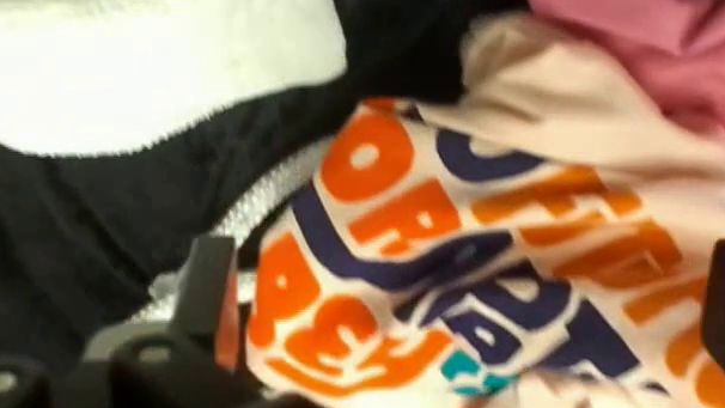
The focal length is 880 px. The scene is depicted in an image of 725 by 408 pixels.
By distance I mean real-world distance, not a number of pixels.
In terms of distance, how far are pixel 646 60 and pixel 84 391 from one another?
0.228 metres

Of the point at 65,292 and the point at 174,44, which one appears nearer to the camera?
the point at 174,44

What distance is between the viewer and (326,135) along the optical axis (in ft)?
1.174

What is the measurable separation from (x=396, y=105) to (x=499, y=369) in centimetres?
9.4

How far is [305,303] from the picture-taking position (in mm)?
311

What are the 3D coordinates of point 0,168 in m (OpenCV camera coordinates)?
(-0.157, -0.016, 0.372)

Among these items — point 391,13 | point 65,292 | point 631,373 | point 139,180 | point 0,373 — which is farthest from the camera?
point 65,292

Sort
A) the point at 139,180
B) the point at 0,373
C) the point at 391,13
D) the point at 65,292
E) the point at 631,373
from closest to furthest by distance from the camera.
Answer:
the point at 0,373 < the point at 631,373 < the point at 391,13 < the point at 139,180 < the point at 65,292

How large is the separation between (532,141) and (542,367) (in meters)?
0.075

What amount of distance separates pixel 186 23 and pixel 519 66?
109mm

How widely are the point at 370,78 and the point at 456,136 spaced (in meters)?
0.068

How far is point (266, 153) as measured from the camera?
1.197ft

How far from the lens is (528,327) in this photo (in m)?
0.286

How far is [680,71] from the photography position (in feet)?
0.948

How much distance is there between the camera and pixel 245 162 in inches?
14.48

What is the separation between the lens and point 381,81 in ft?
1.121

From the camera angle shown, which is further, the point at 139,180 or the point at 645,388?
the point at 139,180

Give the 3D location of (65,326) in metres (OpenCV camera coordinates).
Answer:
(-0.148, 0.060, 0.431)

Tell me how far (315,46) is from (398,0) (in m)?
0.043

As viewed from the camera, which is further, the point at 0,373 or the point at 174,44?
the point at 174,44

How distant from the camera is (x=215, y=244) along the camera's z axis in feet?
0.487

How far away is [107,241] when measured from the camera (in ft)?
1.310

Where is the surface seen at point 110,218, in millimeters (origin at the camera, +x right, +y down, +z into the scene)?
(-114, 6, 390)
